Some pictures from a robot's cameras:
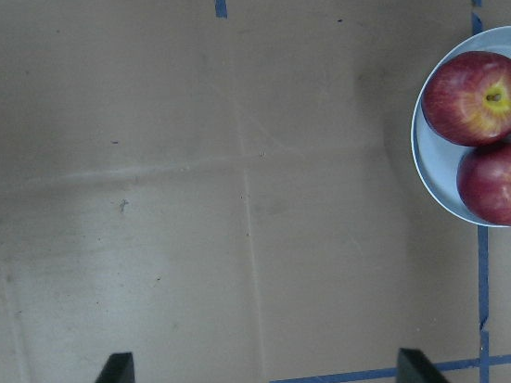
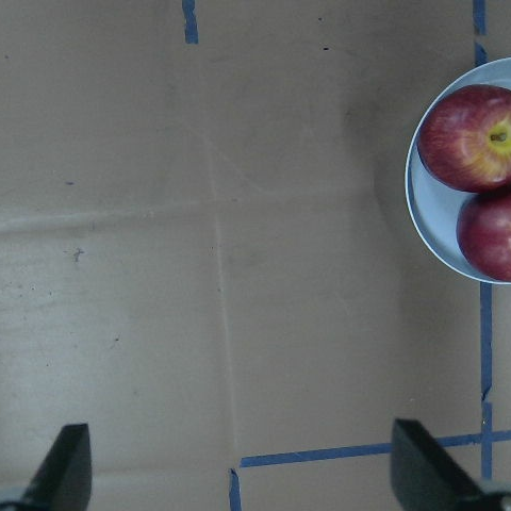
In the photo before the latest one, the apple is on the right.
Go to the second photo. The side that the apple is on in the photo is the right.
